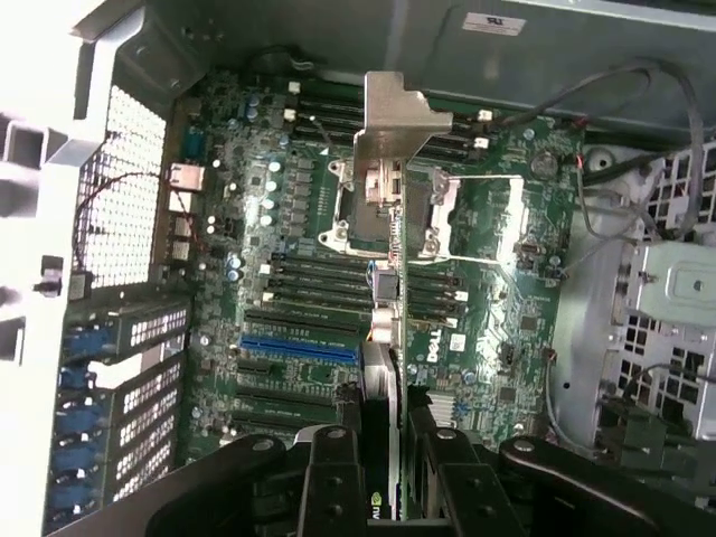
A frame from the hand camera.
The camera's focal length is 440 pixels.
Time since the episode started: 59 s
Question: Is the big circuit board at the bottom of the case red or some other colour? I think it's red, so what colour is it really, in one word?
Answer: Green

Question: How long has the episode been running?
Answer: The episode has been running for 59 seconds.

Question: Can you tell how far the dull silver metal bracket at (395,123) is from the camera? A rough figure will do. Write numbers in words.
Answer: Five inches

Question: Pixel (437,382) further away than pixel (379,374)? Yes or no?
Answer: Yes

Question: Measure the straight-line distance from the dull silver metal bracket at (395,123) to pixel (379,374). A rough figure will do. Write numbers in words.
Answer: Three inches

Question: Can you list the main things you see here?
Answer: Graphics card, black gripper, motherboard, computer case, cables

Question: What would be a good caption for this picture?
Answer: Gripper holding a card over an open computer

